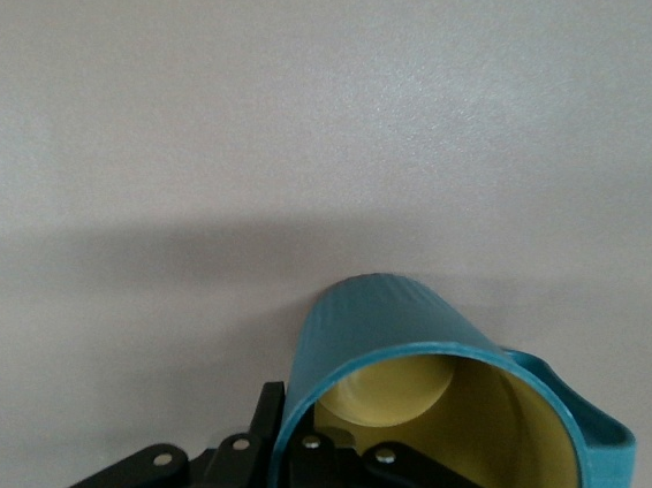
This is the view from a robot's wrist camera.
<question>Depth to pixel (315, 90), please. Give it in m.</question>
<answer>About 0.187m.</answer>
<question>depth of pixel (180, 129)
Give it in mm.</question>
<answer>About 189mm.</answer>
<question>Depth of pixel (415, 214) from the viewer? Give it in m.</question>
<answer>About 0.194m.</answer>
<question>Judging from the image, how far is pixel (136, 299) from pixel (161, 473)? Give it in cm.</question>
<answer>About 11.1cm.</answer>
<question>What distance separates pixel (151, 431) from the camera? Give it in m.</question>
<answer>About 0.210m.</answer>
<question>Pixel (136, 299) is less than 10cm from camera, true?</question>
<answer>No.</answer>
